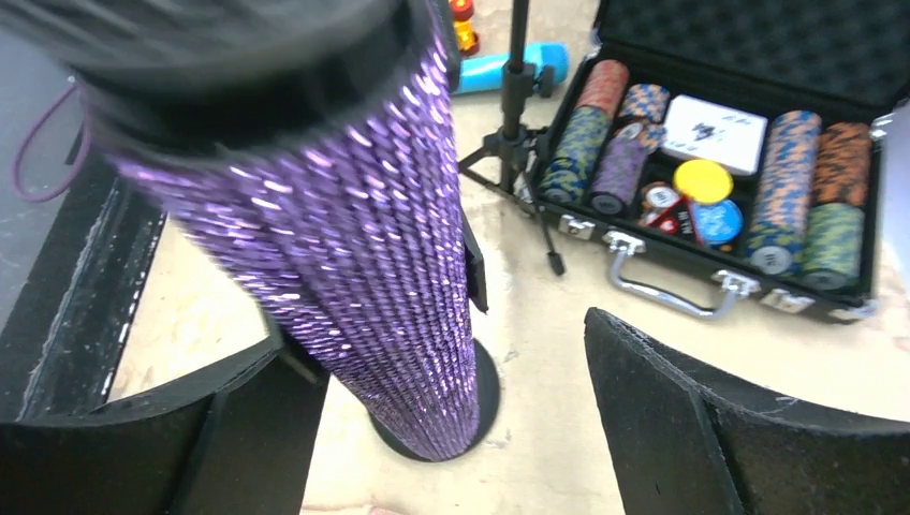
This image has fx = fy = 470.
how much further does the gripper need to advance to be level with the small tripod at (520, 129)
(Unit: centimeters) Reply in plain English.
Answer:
Still 25.8cm.
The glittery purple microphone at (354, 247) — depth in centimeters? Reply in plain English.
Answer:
I'd say 7.7cm.
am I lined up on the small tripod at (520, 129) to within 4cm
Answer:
no
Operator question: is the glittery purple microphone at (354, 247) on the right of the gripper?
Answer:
no
